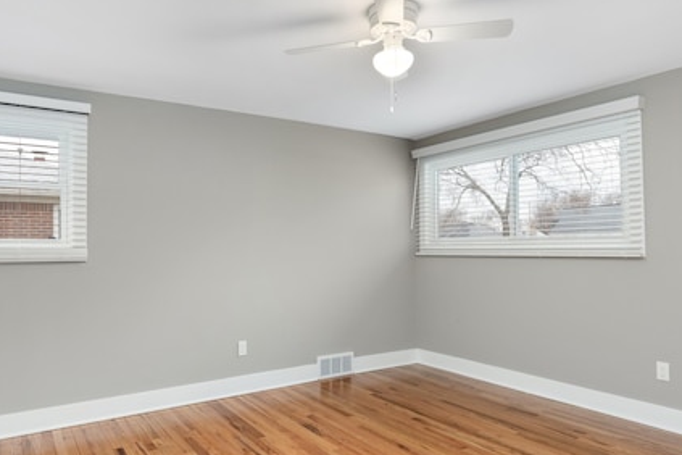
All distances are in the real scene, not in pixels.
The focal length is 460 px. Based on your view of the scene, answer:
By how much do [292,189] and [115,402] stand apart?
7.36ft

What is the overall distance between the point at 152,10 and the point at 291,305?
102 inches

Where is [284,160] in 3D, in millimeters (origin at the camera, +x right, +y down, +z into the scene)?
(-518, -585, 4133)

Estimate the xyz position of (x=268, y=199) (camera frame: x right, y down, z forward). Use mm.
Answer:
(-646, -238, 4013)

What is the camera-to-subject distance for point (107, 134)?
3244mm

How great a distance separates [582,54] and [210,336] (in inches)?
125

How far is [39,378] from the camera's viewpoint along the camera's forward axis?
2851 mm

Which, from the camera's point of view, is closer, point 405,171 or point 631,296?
point 631,296

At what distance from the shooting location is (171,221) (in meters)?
3.49

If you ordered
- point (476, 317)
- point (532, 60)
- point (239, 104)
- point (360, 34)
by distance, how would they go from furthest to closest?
point (476, 317), point (239, 104), point (532, 60), point (360, 34)

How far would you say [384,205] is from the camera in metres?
4.80

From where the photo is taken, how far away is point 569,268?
3.80 m

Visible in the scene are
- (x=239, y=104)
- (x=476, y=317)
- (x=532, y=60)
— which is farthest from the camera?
(x=476, y=317)

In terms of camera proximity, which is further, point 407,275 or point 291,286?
point 407,275

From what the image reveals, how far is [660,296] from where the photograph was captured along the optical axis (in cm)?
334

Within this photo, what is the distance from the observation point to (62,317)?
2.97 m

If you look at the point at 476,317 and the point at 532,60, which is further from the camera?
the point at 476,317

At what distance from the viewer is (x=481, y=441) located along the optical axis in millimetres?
2927

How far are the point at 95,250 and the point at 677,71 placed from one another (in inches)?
160

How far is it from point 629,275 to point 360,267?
2.13 m

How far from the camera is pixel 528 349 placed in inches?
158

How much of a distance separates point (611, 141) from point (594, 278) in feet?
3.29

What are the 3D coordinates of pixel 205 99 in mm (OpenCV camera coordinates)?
(-1047, -972, 3523)
